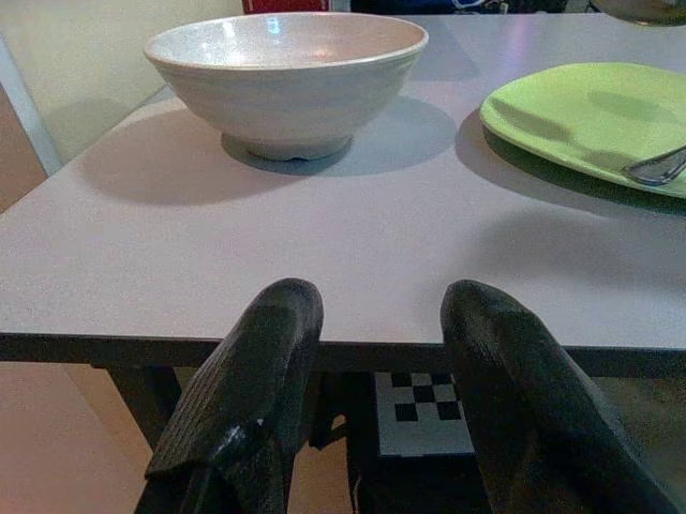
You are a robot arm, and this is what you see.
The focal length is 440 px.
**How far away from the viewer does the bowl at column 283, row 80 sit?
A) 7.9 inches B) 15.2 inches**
A

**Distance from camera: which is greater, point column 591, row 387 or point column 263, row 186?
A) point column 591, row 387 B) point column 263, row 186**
B

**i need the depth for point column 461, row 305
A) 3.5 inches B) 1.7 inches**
A

